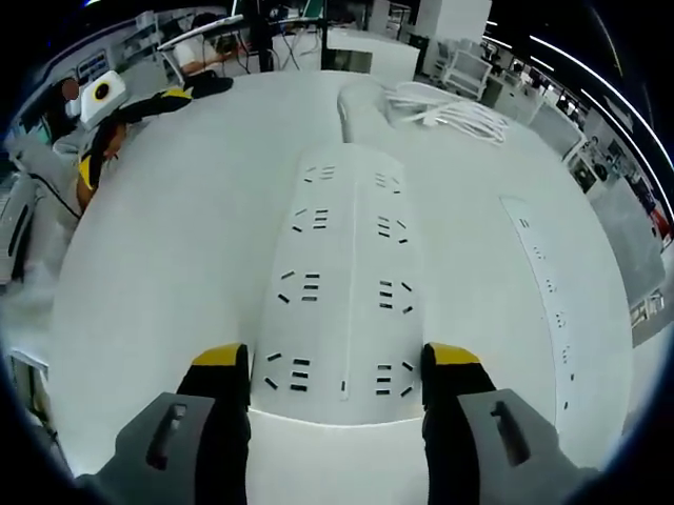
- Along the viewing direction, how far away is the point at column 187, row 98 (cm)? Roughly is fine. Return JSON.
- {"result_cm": 17}
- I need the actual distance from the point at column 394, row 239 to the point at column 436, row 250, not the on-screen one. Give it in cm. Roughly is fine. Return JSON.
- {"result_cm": 5}
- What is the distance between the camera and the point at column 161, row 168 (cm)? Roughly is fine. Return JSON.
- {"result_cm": 20}
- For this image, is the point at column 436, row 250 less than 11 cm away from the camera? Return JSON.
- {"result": false}
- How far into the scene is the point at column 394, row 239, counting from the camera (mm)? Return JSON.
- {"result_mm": 147}
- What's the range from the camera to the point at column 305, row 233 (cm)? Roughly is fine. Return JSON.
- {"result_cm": 14}
